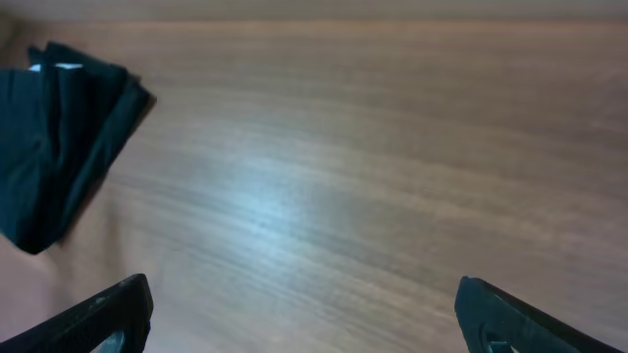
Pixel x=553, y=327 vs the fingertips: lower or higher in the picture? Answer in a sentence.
Pixel x=553, y=327 is lower in the picture.
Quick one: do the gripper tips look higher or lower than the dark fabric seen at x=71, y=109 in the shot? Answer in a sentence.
The gripper tips are lower in the shot.
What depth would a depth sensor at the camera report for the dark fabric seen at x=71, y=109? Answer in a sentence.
The distance from the camera to the dark fabric is 387 millimeters.
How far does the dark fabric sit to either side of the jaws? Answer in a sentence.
Taken left-right from the claw, the dark fabric is located 297 millimeters to the left.
